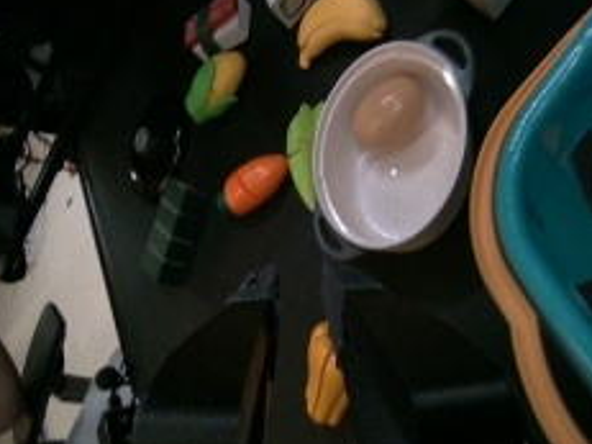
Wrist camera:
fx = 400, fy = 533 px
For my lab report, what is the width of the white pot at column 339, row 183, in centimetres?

11.9cm

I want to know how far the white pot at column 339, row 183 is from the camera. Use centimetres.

34.2cm

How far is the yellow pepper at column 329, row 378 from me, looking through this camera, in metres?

0.327m

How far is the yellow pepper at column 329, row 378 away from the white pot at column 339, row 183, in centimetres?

12.1cm

